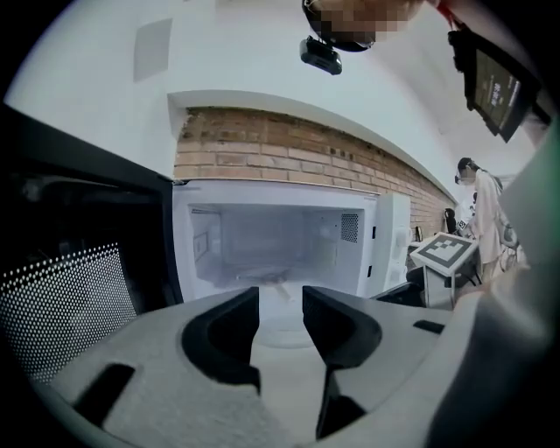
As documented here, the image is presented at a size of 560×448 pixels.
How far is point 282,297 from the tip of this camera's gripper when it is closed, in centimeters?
16.9

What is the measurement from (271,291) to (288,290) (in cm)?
3.6

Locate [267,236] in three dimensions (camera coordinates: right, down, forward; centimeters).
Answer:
(-4.5, 5.1, 45.6)

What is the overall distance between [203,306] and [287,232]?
41.3 centimetres

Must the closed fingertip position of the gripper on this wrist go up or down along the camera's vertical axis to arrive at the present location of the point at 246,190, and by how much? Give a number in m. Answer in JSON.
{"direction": "up", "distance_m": 0.092}

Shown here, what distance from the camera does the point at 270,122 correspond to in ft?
1.74

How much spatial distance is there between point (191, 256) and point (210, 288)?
5.20 inches

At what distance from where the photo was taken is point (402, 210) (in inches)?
7.94

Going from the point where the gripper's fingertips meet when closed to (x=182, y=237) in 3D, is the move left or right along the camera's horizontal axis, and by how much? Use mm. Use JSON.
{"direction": "left", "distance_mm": 132}

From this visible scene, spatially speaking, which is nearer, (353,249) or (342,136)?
(353,249)

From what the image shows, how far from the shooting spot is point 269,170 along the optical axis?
54.2cm

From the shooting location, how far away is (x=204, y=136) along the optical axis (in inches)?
17.89

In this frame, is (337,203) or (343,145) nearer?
(337,203)

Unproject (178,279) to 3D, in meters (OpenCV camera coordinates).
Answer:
(-0.131, 0.075, 0.139)

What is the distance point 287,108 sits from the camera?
45.2cm

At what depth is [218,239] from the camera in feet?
1.27

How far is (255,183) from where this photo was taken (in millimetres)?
155

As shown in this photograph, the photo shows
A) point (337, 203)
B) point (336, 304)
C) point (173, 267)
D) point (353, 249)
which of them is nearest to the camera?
point (336, 304)

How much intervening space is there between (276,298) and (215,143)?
59.6 cm

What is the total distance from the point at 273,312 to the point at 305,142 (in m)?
0.68

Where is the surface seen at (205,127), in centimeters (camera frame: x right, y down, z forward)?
(-32.3, -40.9, 45.1)

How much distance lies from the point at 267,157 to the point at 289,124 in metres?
0.22

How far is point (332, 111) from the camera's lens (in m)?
0.45

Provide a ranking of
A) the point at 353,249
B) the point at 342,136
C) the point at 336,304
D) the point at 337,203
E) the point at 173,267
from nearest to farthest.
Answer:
the point at 336,304 → the point at 173,267 → the point at 337,203 → the point at 353,249 → the point at 342,136

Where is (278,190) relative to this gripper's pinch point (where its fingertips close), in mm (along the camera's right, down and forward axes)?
(-10, -94, 54)

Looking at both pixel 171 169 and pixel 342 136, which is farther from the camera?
pixel 342 136

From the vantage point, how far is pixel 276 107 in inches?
17.58
